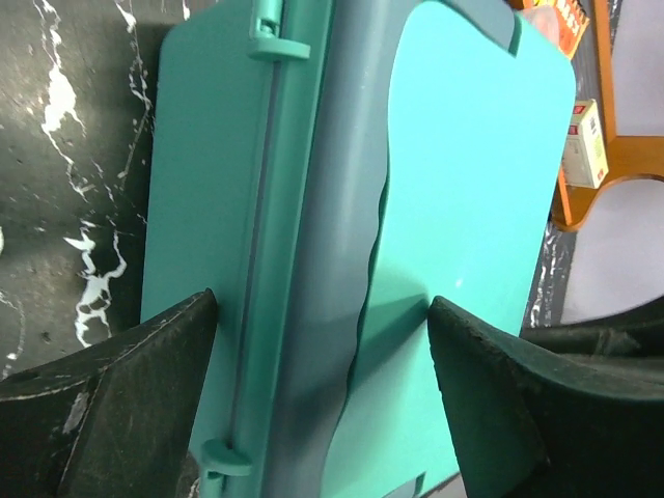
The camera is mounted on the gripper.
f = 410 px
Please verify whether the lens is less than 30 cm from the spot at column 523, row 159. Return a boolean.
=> True
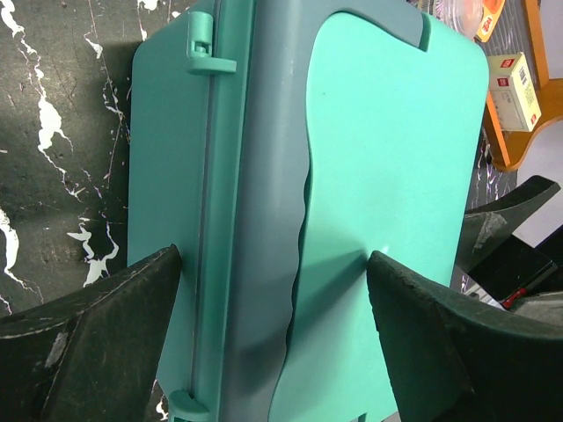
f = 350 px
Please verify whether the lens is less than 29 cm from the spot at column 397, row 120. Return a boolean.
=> True
